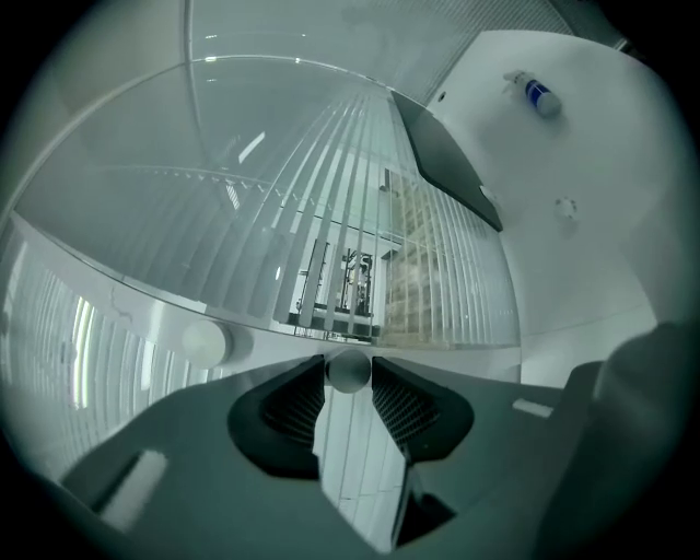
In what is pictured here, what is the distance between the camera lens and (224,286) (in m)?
0.12

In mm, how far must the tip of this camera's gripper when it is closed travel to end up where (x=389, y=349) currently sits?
44

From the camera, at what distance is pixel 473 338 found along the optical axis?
0.19 meters

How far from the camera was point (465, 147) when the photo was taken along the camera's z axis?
0.39 m

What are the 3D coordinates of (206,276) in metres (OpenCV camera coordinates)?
(-0.127, -0.001, 0.119)

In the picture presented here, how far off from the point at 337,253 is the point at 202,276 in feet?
0.43

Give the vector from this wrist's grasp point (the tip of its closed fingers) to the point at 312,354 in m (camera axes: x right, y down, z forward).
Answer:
(-0.036, 0.005, 0.007)

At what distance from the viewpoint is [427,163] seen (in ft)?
0.76

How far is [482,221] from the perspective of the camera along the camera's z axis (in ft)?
0.97

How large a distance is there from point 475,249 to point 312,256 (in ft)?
0.93

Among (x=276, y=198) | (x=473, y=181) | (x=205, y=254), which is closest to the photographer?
(x=205, y=254)

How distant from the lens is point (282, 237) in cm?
15.6

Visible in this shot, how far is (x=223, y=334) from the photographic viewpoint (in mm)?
89

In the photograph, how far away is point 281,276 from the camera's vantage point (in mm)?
143

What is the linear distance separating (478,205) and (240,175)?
0.40 m

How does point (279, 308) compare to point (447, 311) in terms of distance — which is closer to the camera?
point (279, 308)

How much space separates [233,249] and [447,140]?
62.7 cm

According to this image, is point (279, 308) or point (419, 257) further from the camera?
point (419, 257)

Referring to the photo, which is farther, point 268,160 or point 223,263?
point 268,160

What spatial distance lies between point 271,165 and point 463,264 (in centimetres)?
31.5

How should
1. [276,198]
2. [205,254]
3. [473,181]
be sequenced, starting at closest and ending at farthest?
[205,254], [276,198], [473,181]

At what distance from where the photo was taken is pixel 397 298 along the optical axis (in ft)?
0.57

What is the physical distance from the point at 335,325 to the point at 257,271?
0.09 meters

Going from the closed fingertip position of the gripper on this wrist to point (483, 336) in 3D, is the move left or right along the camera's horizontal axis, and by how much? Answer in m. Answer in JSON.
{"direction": "right", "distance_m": 0.191}

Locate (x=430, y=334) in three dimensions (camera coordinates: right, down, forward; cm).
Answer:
(9.1, 6.4, 17.0)

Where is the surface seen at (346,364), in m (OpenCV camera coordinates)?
(-0.002, 0.059, 0.104)
